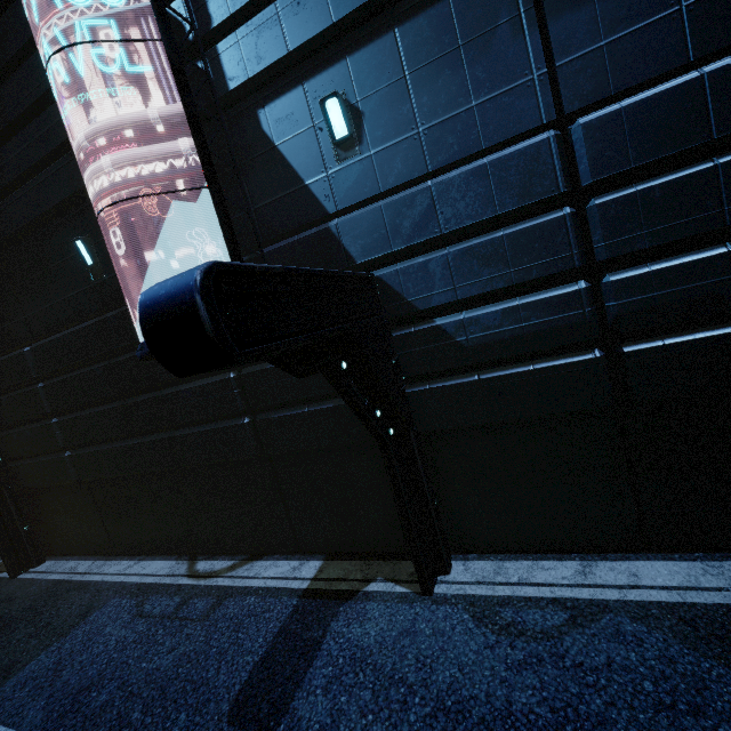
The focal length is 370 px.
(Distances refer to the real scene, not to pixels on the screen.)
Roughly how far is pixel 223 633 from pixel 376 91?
28.6 feet

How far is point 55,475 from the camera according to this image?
973cm

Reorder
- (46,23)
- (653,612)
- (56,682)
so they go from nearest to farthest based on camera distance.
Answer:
(653,612)
(56,682)
(46,23)

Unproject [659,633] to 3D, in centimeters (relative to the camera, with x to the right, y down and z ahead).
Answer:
(334, 304, 415)

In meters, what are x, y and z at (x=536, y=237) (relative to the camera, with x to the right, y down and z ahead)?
(2.22, -1.67, 4.75)

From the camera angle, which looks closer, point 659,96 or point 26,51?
point 659,96

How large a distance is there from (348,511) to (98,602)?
603cm

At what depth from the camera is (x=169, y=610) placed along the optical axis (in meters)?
6.97

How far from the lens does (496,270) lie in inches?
197

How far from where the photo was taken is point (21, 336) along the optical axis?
935cm

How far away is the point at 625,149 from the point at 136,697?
9.67 meters

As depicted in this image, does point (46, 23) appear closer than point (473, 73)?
No

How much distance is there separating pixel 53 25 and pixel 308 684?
11.8 meters

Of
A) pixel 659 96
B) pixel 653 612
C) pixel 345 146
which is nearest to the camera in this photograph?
pixel 659 96

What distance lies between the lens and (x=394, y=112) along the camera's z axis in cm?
522

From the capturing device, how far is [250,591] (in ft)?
22.6

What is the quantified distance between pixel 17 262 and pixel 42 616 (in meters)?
8.11

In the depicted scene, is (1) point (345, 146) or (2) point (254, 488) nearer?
(1) point (345, 146)

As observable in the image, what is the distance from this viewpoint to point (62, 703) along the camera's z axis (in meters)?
5.50

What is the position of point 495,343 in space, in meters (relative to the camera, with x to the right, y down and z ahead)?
(1.84, -0.32, 5.19)

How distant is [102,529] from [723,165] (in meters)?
14.1

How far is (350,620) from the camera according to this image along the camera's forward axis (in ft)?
18.2

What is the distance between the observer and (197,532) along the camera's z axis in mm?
8547
